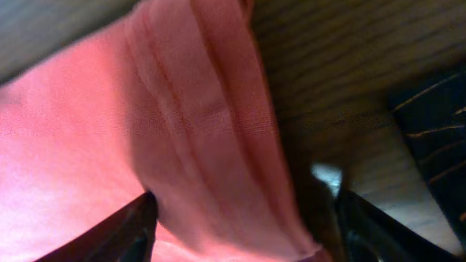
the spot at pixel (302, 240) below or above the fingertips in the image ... Below
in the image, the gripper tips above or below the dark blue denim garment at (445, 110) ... Below
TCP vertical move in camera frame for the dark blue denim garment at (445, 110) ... Up
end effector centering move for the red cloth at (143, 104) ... Left 3 centimeters, then up 4 centimeters
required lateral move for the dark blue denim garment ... Right
